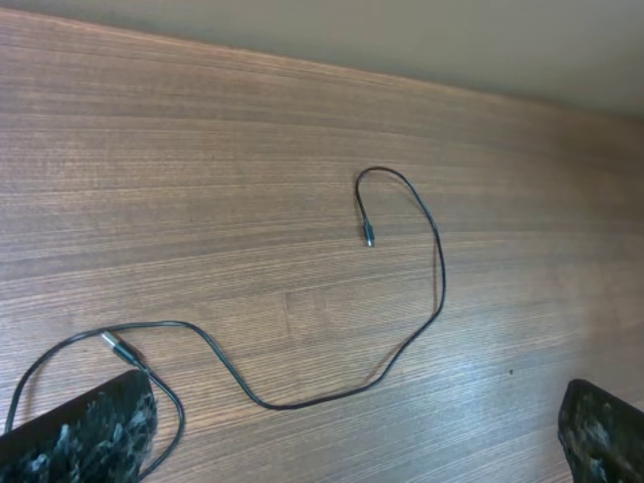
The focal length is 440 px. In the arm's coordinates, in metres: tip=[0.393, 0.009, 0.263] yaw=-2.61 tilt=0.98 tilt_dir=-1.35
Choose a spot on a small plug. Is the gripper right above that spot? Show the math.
Small plug: at (366, 227)
Going straight down, the gripper lands at: (204, 434)
Gap right in the picture ~ 0.132 m
Gap up in the picture ~ 0.207 m
Picture right, in the arm's axes = (cos(yaw), sin(yaw)) = (cos(-2.61), sin(-2.61)) = (-0.862, -0.507)
Picture up, in the arm's axes = (-sin(yaw), cos(yaw)) = (0.507, -0.862)
Move = gap right * picture right + gap up * picture up = 0.132 * (-0.862, -0.507) + 0.207 * (0.507, -0.862) = (-0.009, -0.245) m
Target = tip + move = (0.393, 0.009) + (-0.009, -0.245) = (0.384, -0.236) m
Distance to move = sqrt((-0.009)**2 + (-0.245)**2) = 0.245 m
Lined up (within 0.02 m)? 0.245 >= 0.02, so no
